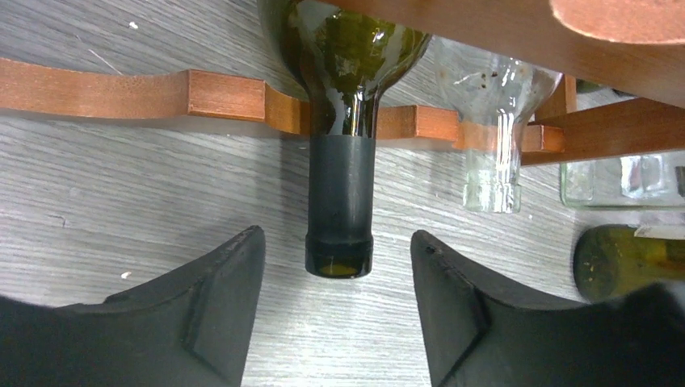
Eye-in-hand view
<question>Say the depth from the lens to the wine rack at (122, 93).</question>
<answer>120 mm from the camera.</answer>
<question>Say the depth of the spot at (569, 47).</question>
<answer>71 mm from the camera.</answer>
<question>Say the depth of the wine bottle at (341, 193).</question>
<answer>138 mm from the camera.</answer>
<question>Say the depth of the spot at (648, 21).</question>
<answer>66 mm from the camera.</answer>
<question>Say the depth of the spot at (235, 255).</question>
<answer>109 mm from the camera.</answer>
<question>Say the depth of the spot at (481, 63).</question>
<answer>170 mm from the camera.</answer>
